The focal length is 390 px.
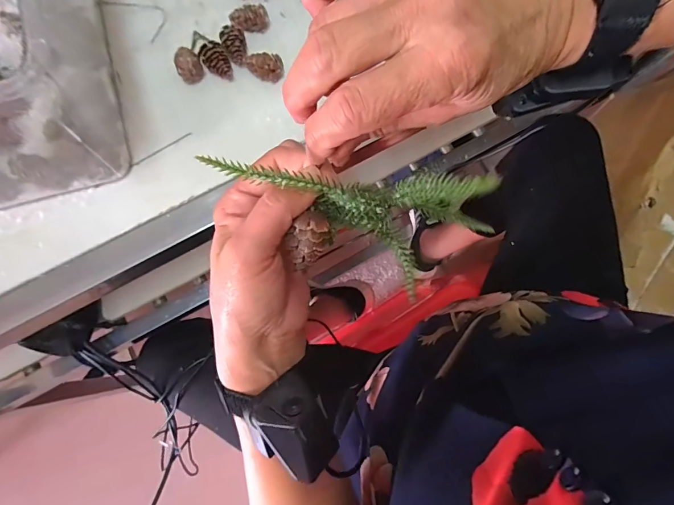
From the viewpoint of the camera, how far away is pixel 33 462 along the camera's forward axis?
1.026 meters

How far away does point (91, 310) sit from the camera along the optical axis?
481 mm

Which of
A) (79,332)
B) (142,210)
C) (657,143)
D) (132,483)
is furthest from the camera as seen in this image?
(132,483)

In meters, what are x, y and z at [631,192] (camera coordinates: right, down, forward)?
(0.515, -0.105, 0.675)

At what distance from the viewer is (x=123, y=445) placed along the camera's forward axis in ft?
3.580

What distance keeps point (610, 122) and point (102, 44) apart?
0.921m

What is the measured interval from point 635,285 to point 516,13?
1266mm

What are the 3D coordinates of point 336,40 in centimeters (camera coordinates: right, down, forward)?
(0.0, -7.9, 14.3)

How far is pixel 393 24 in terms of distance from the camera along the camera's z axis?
0.141 meters

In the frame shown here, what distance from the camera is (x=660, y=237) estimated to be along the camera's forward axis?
1131 millimetres

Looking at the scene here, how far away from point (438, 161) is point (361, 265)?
55.6 cm

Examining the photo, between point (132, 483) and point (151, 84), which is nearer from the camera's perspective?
point (151, 84)

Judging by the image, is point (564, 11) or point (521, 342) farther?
point (521, 342)

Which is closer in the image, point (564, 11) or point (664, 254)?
point (564, 11)

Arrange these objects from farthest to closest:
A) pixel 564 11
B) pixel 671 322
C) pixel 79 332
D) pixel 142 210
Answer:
pixel 79 332
pixel 142 210
pixel 671 322
pixel 564 11

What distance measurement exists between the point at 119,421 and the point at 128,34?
109.6 centimetres

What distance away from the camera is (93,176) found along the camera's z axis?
0.318 metres

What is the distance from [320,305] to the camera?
839 mm

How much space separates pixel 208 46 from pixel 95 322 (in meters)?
0.359

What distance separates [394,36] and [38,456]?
4.477 ft

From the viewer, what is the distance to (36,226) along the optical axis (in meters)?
0.323

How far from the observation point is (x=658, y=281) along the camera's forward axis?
44.03 inches

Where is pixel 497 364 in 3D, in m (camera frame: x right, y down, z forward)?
(0.115, 0.081, 0.278)
